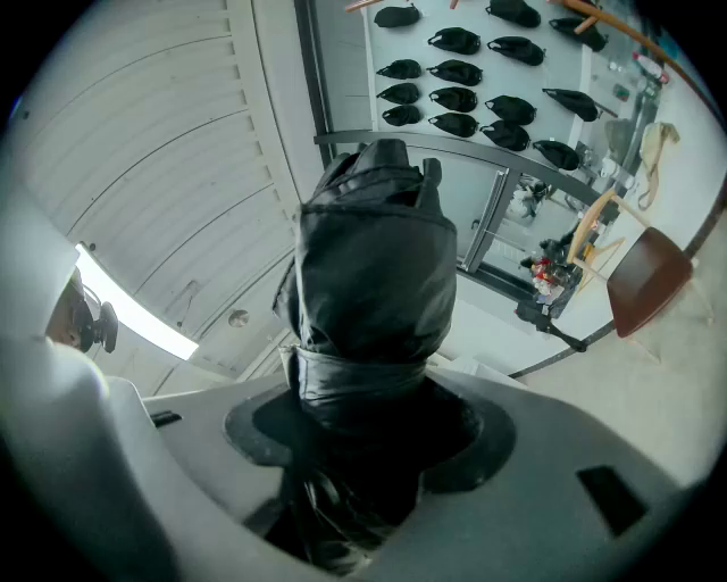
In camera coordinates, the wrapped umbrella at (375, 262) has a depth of 7 centimetres.
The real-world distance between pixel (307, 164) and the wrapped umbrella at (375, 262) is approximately 189 centimetres.
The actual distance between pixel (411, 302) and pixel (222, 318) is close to 238 centimetres.
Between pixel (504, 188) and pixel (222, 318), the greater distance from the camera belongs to pixel (222, 318).
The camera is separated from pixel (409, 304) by 7 centimetres.
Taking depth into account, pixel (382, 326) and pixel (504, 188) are 132 centimetres apart.
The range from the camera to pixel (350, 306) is 7 centimetres.
